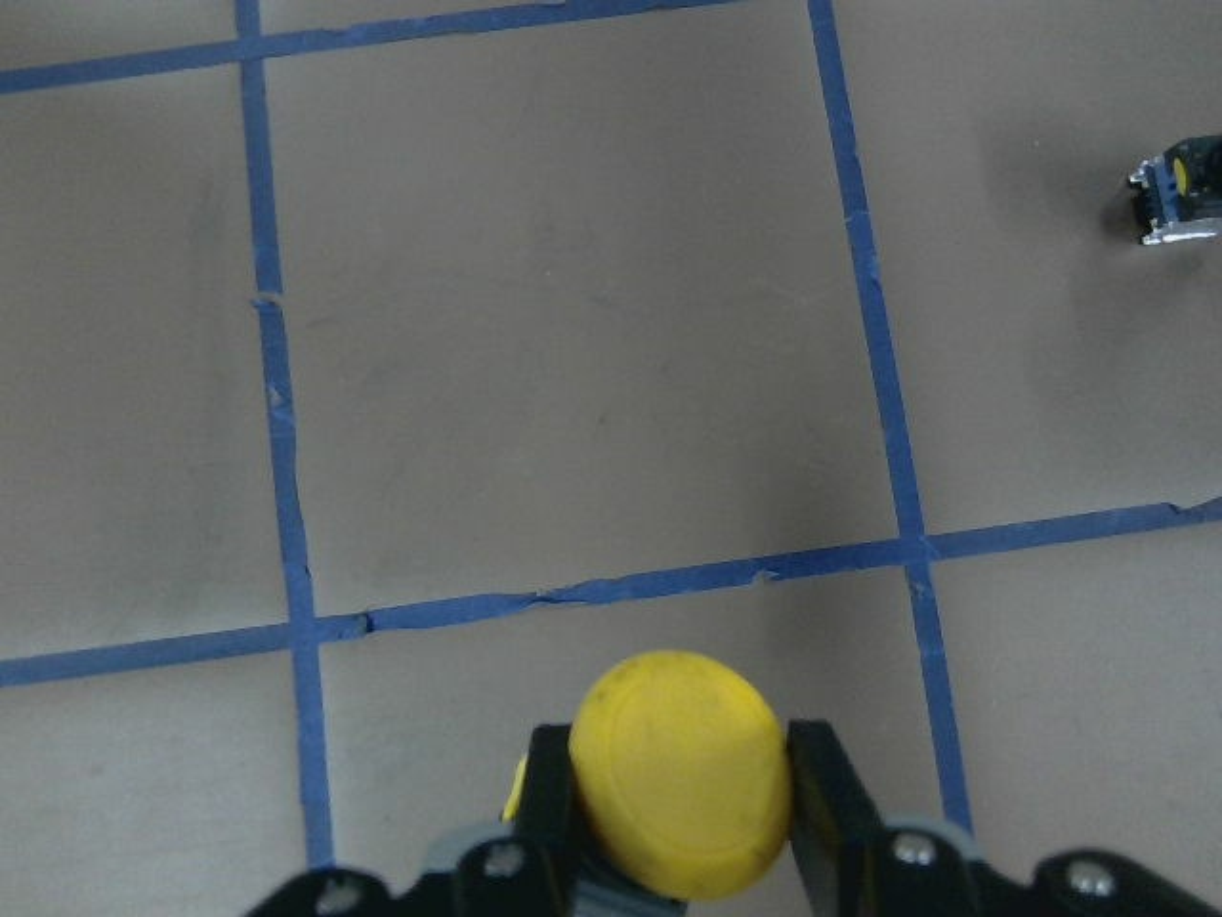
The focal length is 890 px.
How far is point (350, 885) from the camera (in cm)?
10.5
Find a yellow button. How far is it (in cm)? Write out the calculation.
Location: (676, 746)
Endpoints: (582, 798), (785, 752)
Apparent size = √((785 - 582)² + (798 - 752)²) = 208 px
Physical size ≈ 3.5 cm
Depth = focal length × physical size / apparent size = 890 × 3.5 / 208 = 15.0 cm
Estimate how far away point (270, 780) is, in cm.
33.3
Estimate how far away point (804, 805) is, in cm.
13.9
